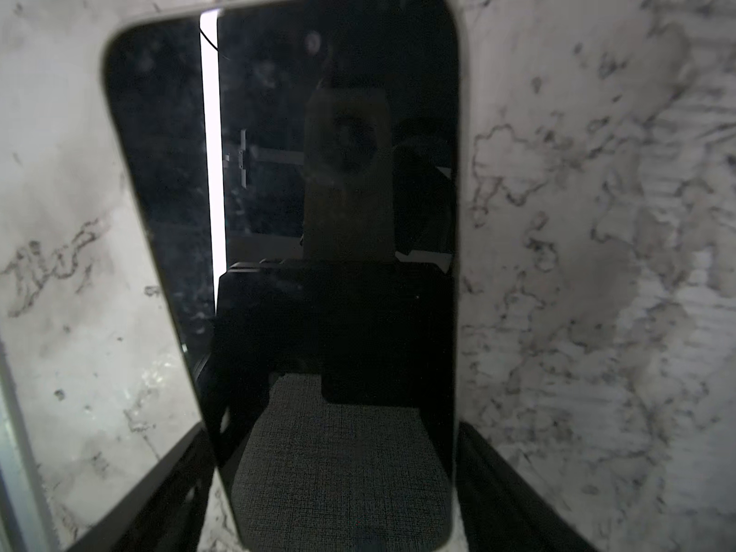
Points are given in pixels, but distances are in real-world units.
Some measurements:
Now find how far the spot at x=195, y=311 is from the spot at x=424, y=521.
3.8 inches

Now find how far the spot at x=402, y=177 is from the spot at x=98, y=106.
2.9 inches

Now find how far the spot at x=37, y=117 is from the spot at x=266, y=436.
3.9 inches

